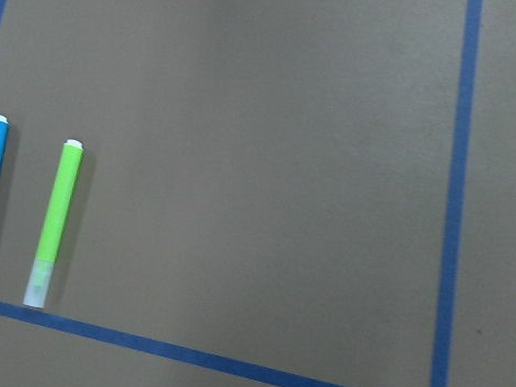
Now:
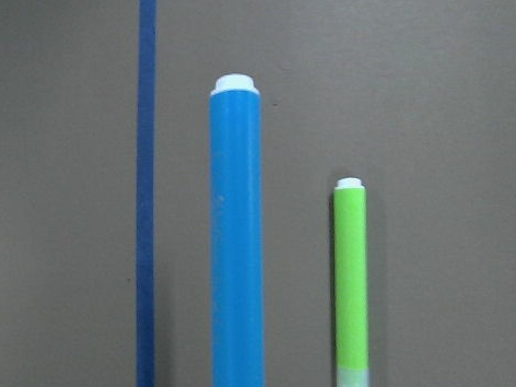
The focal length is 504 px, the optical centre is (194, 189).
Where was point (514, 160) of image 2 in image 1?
[186, 148]
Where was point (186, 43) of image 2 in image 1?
[18, 43]
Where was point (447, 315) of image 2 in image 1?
[114, 239]
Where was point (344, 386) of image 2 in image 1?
[32, 267]
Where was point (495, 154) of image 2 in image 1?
[175, 142]
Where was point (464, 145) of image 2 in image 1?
[158, 133]
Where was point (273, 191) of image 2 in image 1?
[38, 143]
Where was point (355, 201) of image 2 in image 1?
[72, 154]
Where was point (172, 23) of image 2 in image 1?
[13, 30]
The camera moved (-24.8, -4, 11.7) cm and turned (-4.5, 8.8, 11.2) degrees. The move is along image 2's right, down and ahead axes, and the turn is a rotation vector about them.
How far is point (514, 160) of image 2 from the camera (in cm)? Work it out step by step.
Same point in image 1: (186, 148)
Lens distortion: small
With the camera's turn undone = (186, 148) rotated by (4.5, -8.8, -11.2) degrees = (96, 117)
Disparity in x = 96 − 514 = -418 px
Pixels from centre = 96 − 194 = -98 px
Depth = (focal length × move right − pixels from centre × move ahead) ÷ disparity = (504 × (-24.8) − (-98) × 11.7) ÷ (-418) = (-12499.2 − (-1146.6)) ÷ (-418) = -11352.6 ÷ (-418) = 27.2 cm
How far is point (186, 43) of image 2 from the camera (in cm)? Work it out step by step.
Same point in image 1: (18, 43)
Lens distortion: small
With the camera's turn undone = (18, 43) rotated by (4.5, -8.8, -11.2) degrees = (-113, 36)
Disparity in x = -113 − 186 = -299 px
Pixels from centre = -113 − 194 = -307 px
Depth = (focal length × move right − pixels from centre × move ahead) ÷ disparity = (504 × (-24.8) − (-307) × 11.7) ÷ (-299) = (-12499.2 − (-3591.9)) ÷ (-299) = -8907.3 ÷ (-299) = 29.8 cm
